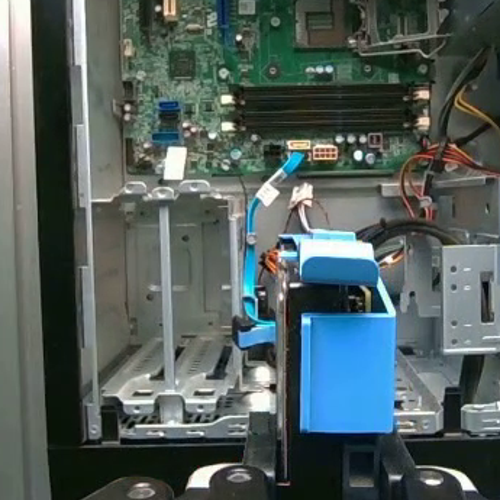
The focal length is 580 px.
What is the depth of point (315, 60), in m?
0.452
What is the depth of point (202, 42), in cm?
45.2
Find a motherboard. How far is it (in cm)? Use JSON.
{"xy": [283, 13], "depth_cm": 45.1}
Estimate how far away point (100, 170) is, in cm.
40.9
